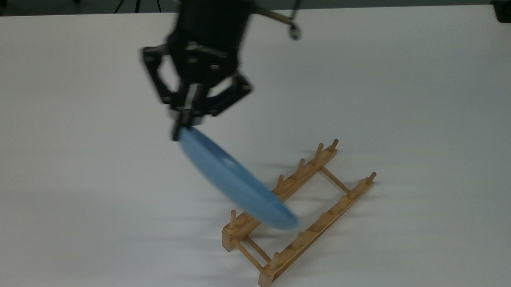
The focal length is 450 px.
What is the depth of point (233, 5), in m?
0.436
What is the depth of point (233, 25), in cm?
44.7
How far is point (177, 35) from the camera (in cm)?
46.5
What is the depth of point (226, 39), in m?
0.452
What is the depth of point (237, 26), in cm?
45.0
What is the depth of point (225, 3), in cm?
43.3
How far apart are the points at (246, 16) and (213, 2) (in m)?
0.039
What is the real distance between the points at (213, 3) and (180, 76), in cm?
8.5
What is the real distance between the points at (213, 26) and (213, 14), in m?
0.011
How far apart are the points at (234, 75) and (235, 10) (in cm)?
8.1
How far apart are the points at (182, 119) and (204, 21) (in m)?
0.122
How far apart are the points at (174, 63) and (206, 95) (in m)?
0.049
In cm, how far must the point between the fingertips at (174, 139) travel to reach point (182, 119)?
2.8
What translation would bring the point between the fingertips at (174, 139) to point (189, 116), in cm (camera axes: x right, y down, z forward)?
2.0, -2.5, -2.0
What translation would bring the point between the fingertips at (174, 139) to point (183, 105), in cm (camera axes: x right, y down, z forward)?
1.4, -3.5, -3.2
